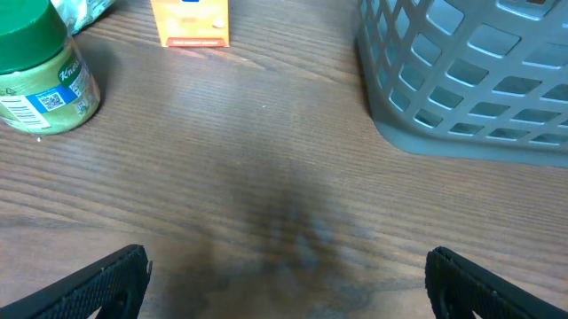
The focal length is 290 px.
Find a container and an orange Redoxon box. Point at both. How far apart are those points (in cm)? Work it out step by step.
Container: pixel (464, 58), depth ≈ 17.3 cm
Orange Redoxon box: pixel (192, 20), depth ≈ 27.0 cm
Offset across the image ≈ 20.9 cm
Depth offset = 27.0 − 17.3 = 9.7 cm
Total distance = √(offset across the image² + depth offset²) = √(20.9² + 9.7²) = 23.0 cm
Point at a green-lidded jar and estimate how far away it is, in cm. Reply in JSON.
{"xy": [50, 97], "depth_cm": 19.2}
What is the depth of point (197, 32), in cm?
28.1
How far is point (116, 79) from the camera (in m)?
0.256
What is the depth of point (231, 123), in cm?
24.7
